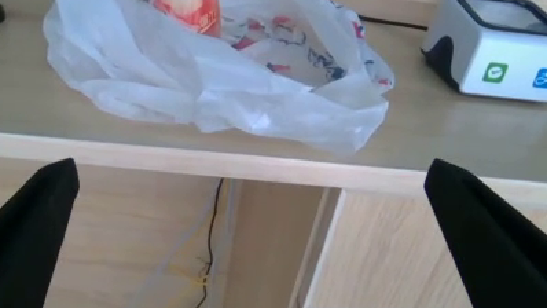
Operator: In terms of depth, which comes first from the camera: the shopping bag near (x=223, y=66) or the spot at (x=168, y=146)?
Robot: shopping bag near (x=223, y=66)
Operator: Need to know the nearer one: the spot at (x=509, y=268) or the spot at (x=402, y=182).
Robot: spot at (x=509, y=268)
Operator: I wonder if the spot at (x=183, y=147) is further away from the camera than the spot at (x=155, y=294). True or false?
Robot: false
Operator: How far off is the spot at (x=407, y=248) from whoever took this picture in mm? Roughly is fine. Leave out the unit.
Robot: 360
Operator: How far are the spot at (x=323, y=190) and the shopping bag near (x=223, y=66) from each other in mm? Roughly is fine. Leave out the unit.
Robot: 135
Operator: Estimate the distance that separates the spot at (x=155, y=294) and the spot at (x=168, y=146). (Unit: mm) Roughly is fine. Leave out the unit.
Robot: 832
Operator: How far is the spot at (x=323, y=190) from me, looking through this camera in mm? Roughly is fine. Leave out the unit.
Robot: 336
Operator: Determine the distance from the spot at (x=407, y=248) to the spot at (x=402, y=182). (Unit: mm) Roughly is fine. Leave out the unit.
Robot: 71
